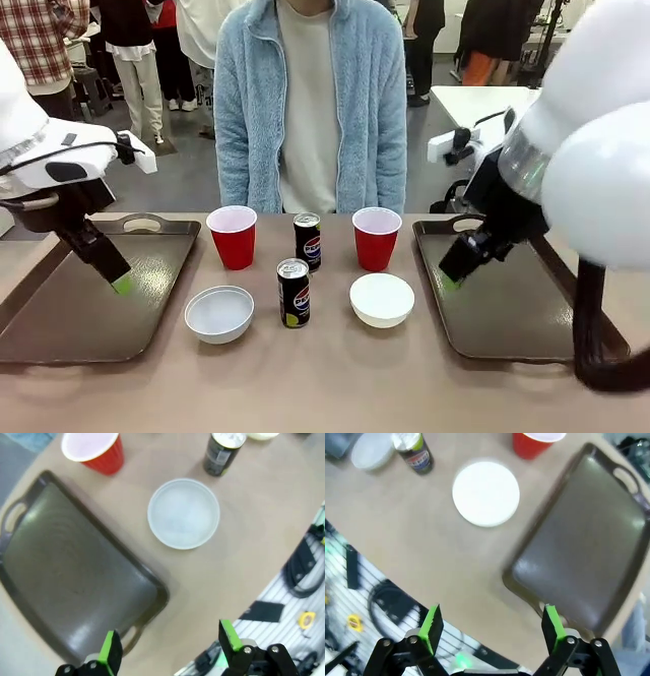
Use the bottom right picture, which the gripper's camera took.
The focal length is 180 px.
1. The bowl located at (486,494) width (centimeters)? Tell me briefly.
The breadth of the bowl located at (486,494) is about 11.7 cm.
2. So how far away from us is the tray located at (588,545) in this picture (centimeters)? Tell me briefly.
Along the camera's viewing axis, the tray located at (588,545) is 35.8 cm out.
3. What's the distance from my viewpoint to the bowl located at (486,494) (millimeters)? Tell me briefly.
Looking through the camera, the bowl located at (486,494) is about 304 mm away.
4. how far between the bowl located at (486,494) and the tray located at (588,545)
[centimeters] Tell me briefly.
The bowl located at (486,494) and the tray located at (588,545) are 24.0 cm apart.
